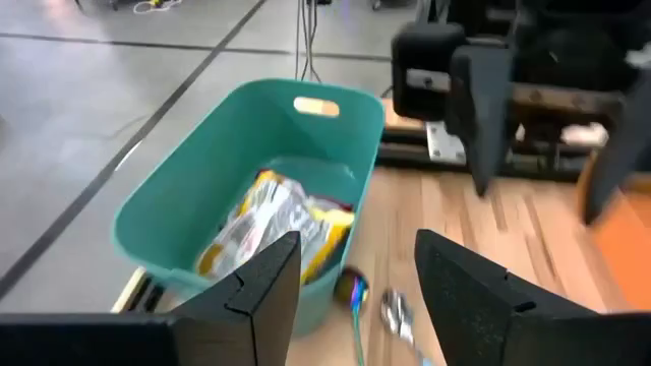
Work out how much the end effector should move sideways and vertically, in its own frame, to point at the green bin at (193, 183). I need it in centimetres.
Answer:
Move the gripper 15.0 centimetres to the left and 5.8 centimetres down.
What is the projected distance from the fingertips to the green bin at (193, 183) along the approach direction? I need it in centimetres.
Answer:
22.4 centimetres along the approach axis.
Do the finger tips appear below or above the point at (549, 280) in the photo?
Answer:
The finger tips appear above the point at (549, 280) in the photo.
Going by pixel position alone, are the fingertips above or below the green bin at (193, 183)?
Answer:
In the photo, the fingertips are below the green bin at (193, 183).
